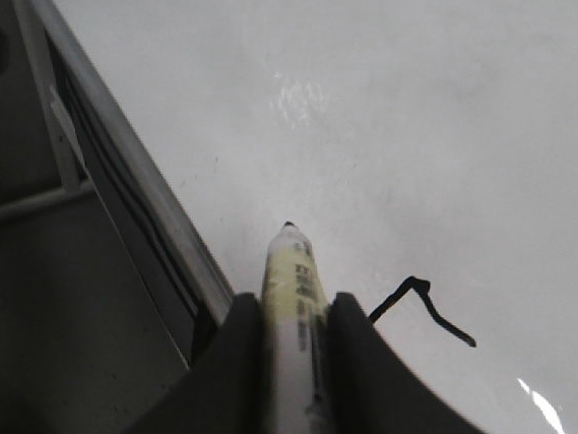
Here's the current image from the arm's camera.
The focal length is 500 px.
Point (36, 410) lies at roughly 107.3 centimetres from the camera.
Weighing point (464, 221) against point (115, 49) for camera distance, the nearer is point (464, 221).
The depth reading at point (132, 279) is 120.3 centimetres.
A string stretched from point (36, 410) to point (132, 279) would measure 32.5 centimetres.
